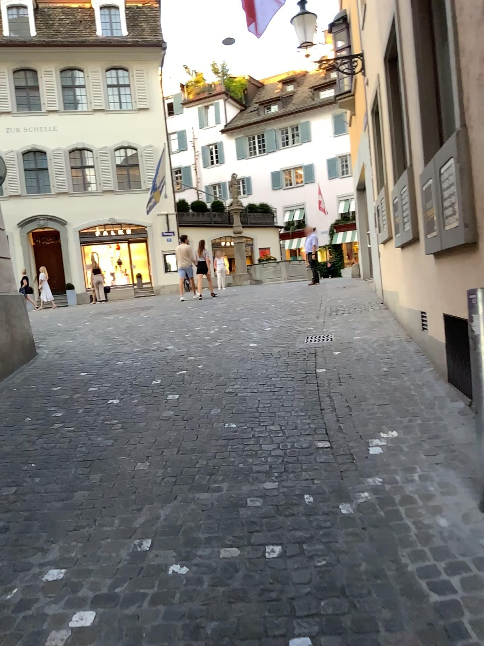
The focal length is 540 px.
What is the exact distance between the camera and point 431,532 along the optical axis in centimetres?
247

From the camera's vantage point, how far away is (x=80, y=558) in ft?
8.22

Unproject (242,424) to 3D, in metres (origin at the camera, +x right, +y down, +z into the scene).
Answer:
(0.01, 0.82, 4.09)

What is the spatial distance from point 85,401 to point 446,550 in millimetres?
3518

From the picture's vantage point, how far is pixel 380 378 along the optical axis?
193 inches

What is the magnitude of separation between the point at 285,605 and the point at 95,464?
188cm

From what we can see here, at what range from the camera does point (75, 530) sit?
9.06 ft

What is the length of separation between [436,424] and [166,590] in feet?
7.51

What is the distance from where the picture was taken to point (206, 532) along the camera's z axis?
263 cm

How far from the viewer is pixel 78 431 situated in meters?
4.21

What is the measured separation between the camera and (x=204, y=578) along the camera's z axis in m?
2.27

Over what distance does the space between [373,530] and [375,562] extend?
0.26 m

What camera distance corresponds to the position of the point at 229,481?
3.16m

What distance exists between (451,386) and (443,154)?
6.38ft

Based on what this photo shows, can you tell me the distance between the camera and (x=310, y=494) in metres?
2.94

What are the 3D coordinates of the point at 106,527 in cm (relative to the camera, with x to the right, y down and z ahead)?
(-70, 109, 276)

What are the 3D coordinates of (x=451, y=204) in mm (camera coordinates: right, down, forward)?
(1439, -762, 3662)

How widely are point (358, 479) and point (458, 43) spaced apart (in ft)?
8.79
